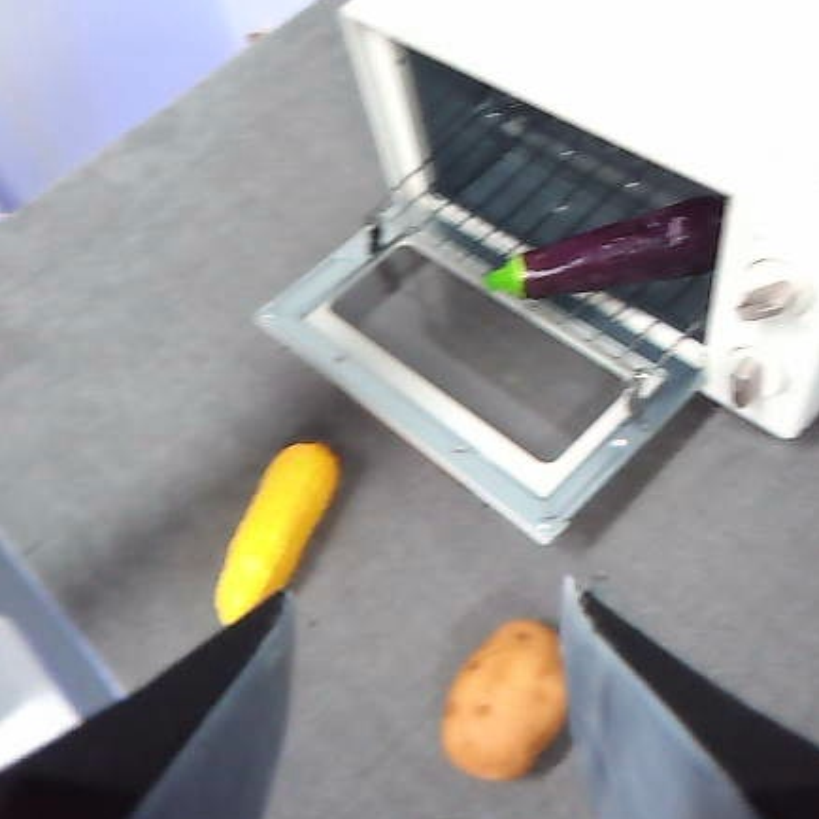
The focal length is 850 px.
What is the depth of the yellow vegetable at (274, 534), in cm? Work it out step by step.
Actual size ≈ 4.7 cm
Endpoints: (242, 518), (306, 550)
Size in pixels = √((306 - 242)² + (550 - 518)²) = 72 px
Depth = focal length × actual size / size in pixels = 850 × 4.7 / 72 = 55.5 cm
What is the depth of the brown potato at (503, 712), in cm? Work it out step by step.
Actual size ≈ 8.4 cm
Endpoints: (503, 623), (503, 780)
Size in pixels = 780 - 623 = 157 px
Depth = focal length × actual size / size in pixels = 850 × 8.4 / 157 = 45.5 cm
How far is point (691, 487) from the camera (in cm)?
56.2
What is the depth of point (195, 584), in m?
0.583
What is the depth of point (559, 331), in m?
0.608
